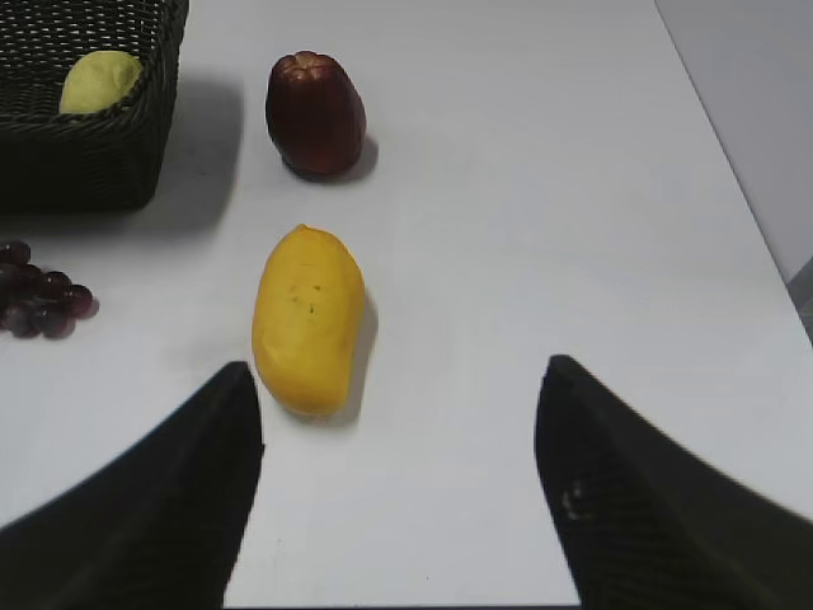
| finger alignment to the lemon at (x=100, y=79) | 18.9cm to the left, 2.4cm up |
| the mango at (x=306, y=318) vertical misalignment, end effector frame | 6.8cm down |
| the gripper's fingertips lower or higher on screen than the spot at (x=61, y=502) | higher |
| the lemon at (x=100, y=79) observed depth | 40.7cm |
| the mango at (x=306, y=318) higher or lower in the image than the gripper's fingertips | higher |
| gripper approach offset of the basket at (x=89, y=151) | 25.1cm |
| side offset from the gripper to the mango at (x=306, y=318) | 4.4cm to the left |
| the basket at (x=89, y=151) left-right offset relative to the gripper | 16.9cm to the left |
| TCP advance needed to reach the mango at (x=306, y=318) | 17.1cm |
